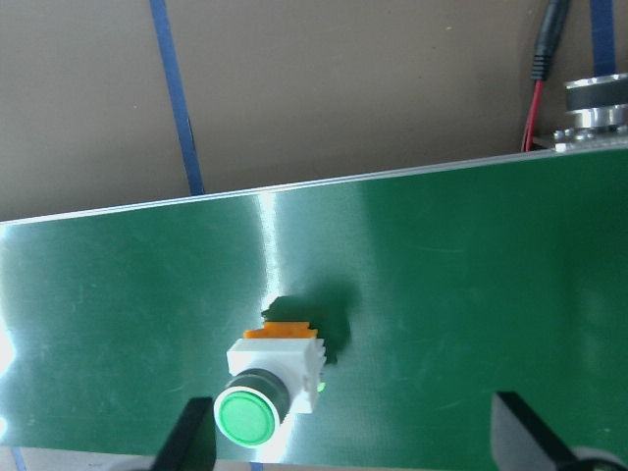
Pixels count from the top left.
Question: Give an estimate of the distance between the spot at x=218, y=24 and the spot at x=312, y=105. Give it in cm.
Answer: 7.6 centimeters

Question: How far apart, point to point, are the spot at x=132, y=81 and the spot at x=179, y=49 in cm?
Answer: 4.0 centimeters

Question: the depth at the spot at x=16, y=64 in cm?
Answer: 31.4 centimeters

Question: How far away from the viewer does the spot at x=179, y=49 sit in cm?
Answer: 28.3 centimeters

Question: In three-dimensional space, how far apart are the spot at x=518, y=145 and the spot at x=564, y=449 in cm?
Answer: 17.8 centimeters

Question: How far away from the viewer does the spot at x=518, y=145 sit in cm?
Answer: 24.8 centimeters

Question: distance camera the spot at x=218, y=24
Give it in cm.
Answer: 27.3 centimeters

